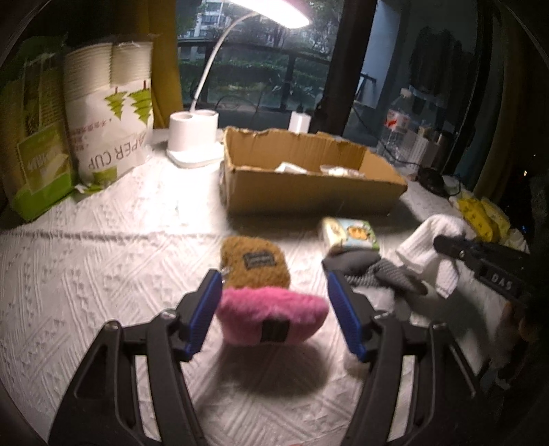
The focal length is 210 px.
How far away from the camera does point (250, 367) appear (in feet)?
0.402

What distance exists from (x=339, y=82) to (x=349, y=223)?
47.6 cm

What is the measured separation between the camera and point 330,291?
11.2cm

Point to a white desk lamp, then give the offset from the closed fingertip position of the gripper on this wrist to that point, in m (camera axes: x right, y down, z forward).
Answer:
(194,141), offset (-0.135, -0.173, 0.194)

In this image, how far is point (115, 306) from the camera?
12.7cm

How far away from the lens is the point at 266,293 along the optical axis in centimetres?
12.0

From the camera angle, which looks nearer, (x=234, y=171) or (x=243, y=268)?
(x=243, y=268)

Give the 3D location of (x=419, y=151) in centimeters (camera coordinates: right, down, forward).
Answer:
(42.6, -20.6, 48.0)

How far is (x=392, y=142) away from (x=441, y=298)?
424mm

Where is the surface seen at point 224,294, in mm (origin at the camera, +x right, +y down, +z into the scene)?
(-29, 44, 119)

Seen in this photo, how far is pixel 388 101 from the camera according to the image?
1741 millimetres

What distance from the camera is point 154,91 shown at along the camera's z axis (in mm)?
333

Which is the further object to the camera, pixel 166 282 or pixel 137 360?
pixel 166 282

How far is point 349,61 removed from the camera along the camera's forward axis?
43.3cm

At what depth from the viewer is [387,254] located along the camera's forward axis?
0.241m

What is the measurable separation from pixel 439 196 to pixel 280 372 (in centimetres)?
56.7

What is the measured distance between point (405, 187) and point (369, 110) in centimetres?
221.8

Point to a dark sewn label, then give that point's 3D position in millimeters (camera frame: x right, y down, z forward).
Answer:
(254,262), at (-14, 32, 162)

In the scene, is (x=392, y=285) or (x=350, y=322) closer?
(x=350, y=322)
